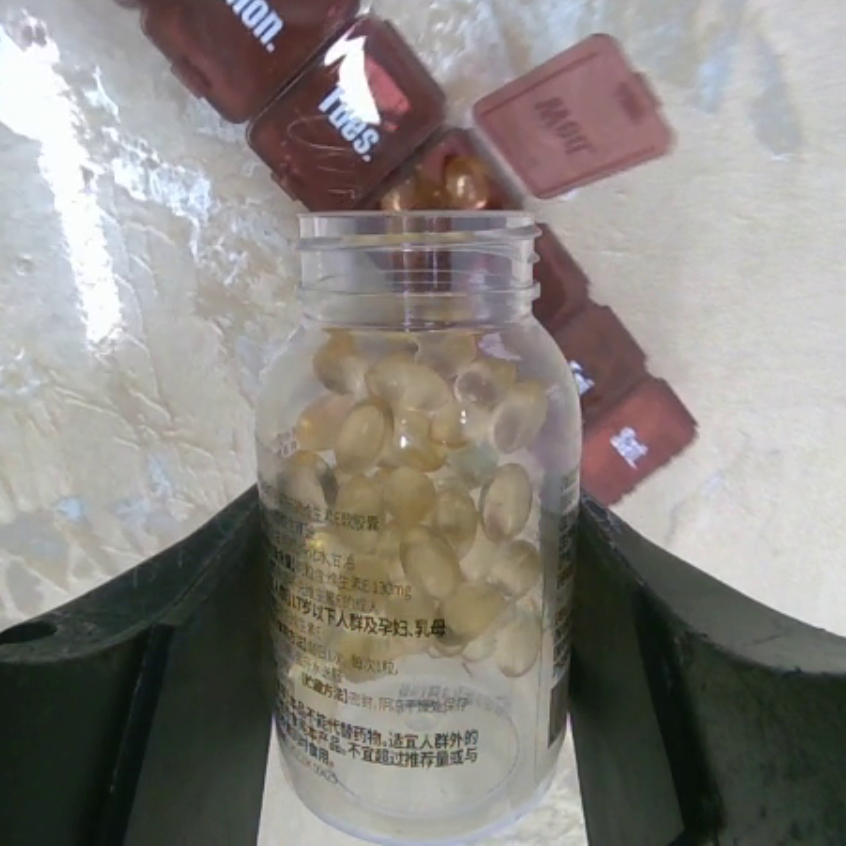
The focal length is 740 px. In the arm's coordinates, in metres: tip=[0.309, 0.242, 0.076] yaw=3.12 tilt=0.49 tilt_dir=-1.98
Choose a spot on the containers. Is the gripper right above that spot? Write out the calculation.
Containers: at (306, 77)
Spot straight below the gripper: (422, 496)
Offset right in the picture ≈ -0.016 m
Offset up in the picture ≈ 0.077 m
Picture right, in the arm's axes = (cos(yaw), sin(yaw)) = (cos(3.12), sin(3.12)) = (-1.000, 0.022)
Picture up, in the arm's axes = (-sin(yaw), cos(yaw)) = (-0.022, -1.000)
Move = offset right × picture right + offset up × picture up = -0.016 × (-1.000, 0.022) + 0.077 × (-0.022, -1.000) = (0.014, -0.077) m
New position = tip + move = (0.309, 0.242) + (0.014, -0.077) = (0.323, 0.165) m
Length of the move = √(0.014² + (-0.077)²) = 0.078 m
Lined up (within 0.02 m)? 0.078 ≥ 0.02, so no
